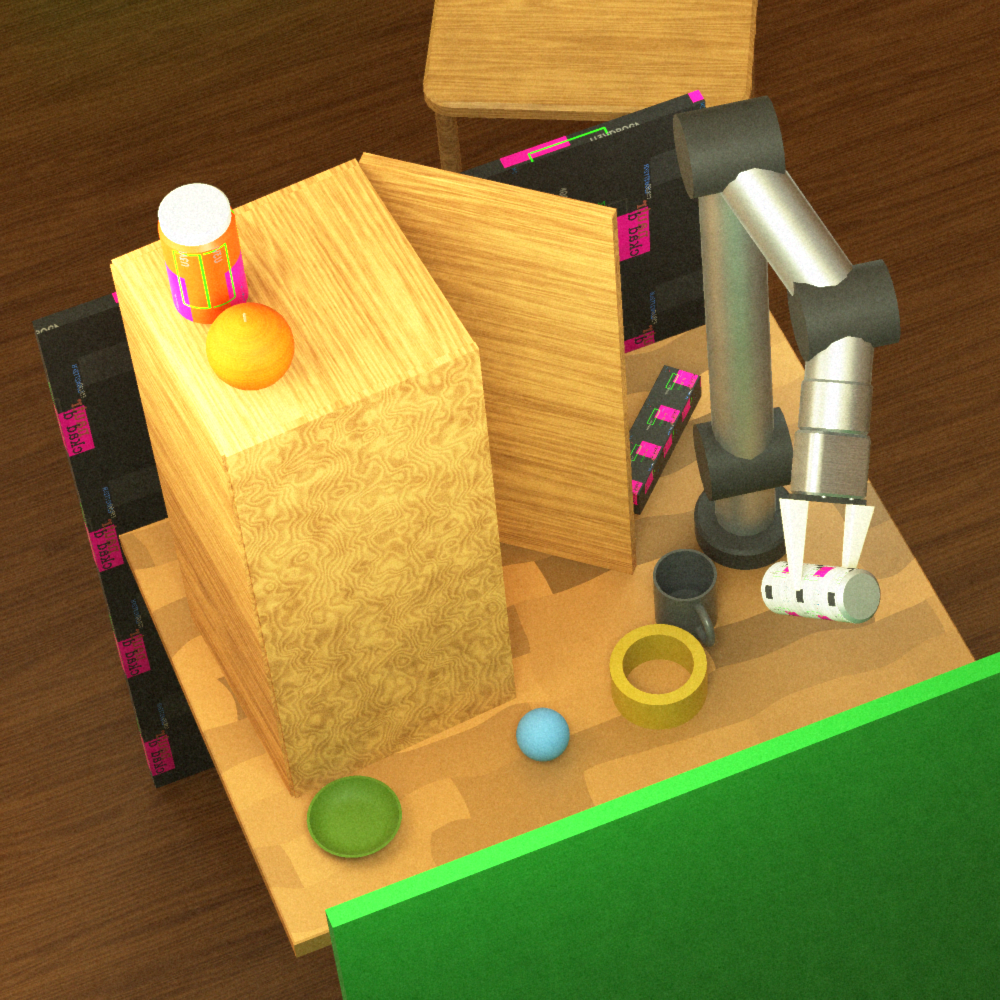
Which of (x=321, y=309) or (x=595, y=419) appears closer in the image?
(x=321, y=309)

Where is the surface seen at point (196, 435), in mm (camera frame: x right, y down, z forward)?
(-288, -61, 3516)

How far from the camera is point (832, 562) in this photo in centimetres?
405.2

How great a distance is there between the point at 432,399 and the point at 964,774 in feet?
2.011

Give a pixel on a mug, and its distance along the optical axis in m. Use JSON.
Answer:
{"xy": [687, 593], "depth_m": 4.035}

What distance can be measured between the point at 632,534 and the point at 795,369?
0.339 metres

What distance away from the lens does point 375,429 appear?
3.505 meters

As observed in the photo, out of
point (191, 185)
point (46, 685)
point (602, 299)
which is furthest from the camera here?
point (46, 685)

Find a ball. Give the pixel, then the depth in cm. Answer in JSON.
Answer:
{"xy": [542, 734], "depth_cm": 388.3}

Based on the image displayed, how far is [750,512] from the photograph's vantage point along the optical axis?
400.3 centimetres

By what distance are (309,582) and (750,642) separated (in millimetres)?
586

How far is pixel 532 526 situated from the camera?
4.046 metres

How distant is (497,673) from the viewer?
3.921 m

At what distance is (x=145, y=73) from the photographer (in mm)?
5651

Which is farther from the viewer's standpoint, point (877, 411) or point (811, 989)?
point (877, 411)

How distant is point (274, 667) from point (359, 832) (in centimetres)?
25.7

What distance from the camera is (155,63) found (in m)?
5.662

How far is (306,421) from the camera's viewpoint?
344.8cm

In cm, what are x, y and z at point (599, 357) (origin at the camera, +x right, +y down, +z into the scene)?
(10.1, -14.4, 375.7)
